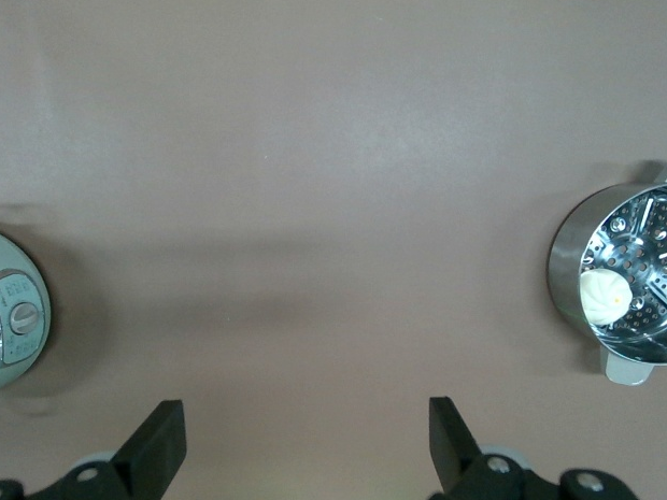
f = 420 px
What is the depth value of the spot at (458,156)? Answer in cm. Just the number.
57.0
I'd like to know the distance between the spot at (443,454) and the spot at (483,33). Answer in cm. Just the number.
56.4
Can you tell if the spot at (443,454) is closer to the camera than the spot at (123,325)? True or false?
True.
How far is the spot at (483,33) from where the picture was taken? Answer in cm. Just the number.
54.3
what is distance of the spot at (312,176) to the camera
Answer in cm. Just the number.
57.8
